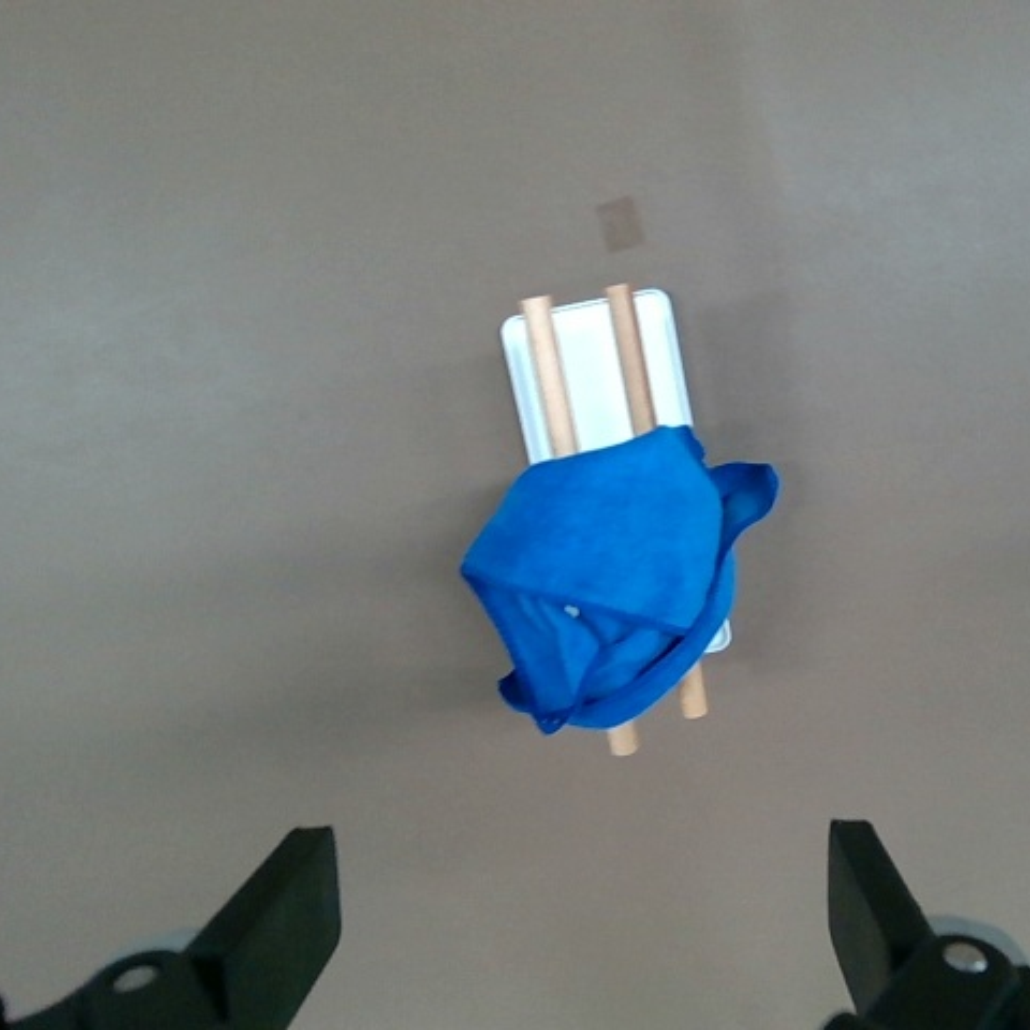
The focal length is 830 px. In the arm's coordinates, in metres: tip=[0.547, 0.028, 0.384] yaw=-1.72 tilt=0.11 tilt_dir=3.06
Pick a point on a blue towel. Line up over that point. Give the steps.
Blue towel: at (597, 569)
Going straight down, the gripper lands at: (614, 549)
Gap right in the image ≈ -0.009 m
Gap up in the image ≈ -0.009 m
Image right, in the arm's axes = (cos(yaw), sin(yaw)) = (cos(-1.72), sin(-1.72)) = (-0.149, -0.989)
Image up, in the arm's axes = (-sin(yaw), cos(yaw)) = (0.989, -0.149)
Move = gap right · image right + gap up · image up = -0.009 · (-0.149, -0.989) + (-0.009) · (0.989, -0.149) = (-0.008, 0.010) m
New position = tip + move = (0.547, 0.028) + (-0.008, 0.010) = (0.539, 0.038) m
Distance to move = √((-0.008)² + 0.010²) = 0.013 m
Lined up already (within 0.02 m)? 0.013 < 0.02, so yes
